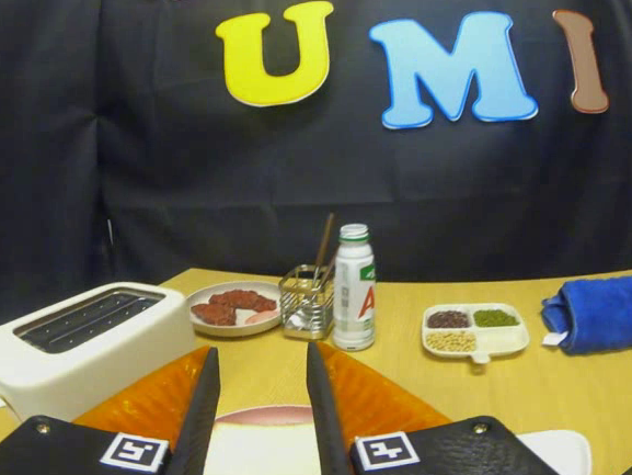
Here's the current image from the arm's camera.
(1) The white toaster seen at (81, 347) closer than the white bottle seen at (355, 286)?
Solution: Yes
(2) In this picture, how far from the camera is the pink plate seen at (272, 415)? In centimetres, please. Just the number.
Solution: 34.7
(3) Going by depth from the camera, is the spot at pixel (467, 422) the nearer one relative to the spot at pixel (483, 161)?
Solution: Yes
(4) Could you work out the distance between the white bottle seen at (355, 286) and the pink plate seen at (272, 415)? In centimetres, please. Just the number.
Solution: 22.0
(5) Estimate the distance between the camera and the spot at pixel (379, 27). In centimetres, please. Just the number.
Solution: 71.9
